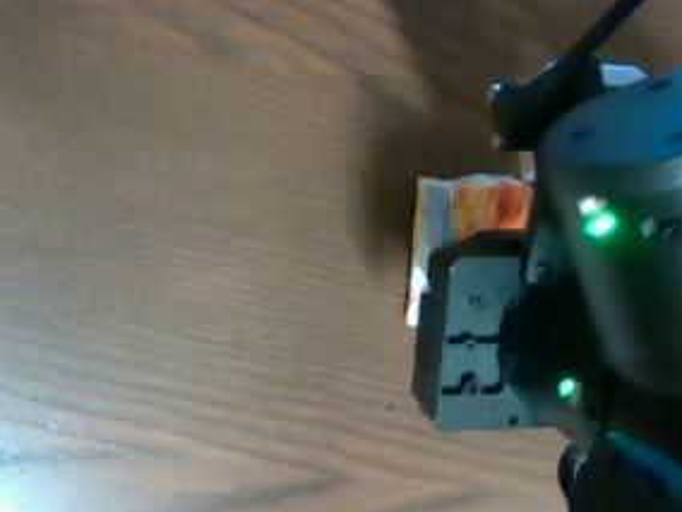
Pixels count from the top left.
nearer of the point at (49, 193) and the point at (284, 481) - the point at (49, 193)
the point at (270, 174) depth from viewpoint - 360 millimeters
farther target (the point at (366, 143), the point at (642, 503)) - the point at (366, 143)
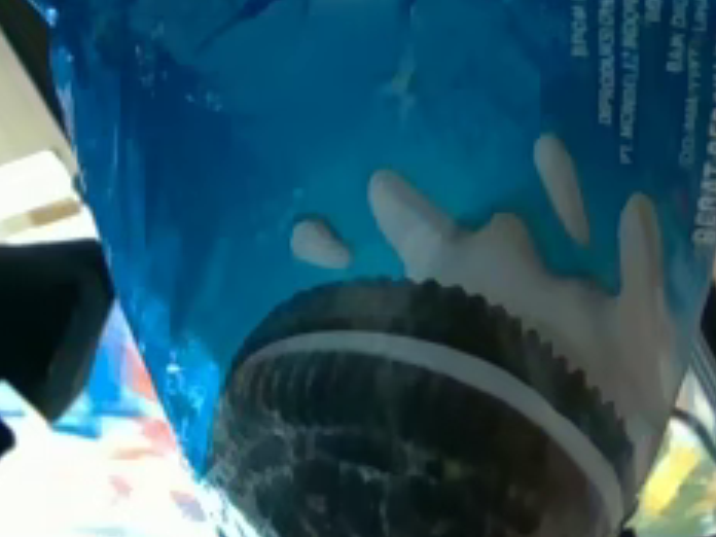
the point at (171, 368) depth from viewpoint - 97 millimeters
